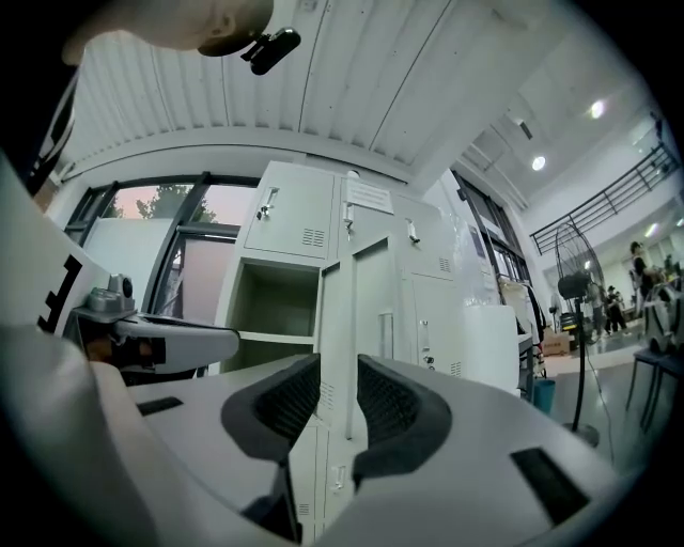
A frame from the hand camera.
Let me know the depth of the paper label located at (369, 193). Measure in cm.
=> Roughly 65.7 centimetres.
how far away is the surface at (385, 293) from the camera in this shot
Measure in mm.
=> Roughly 284 millimetres.
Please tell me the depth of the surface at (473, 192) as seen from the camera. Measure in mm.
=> Roughly 3201 millimetres.
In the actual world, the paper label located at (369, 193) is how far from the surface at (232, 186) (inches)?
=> Roughly 60.6 inches.
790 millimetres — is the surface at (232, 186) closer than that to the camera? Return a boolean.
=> False
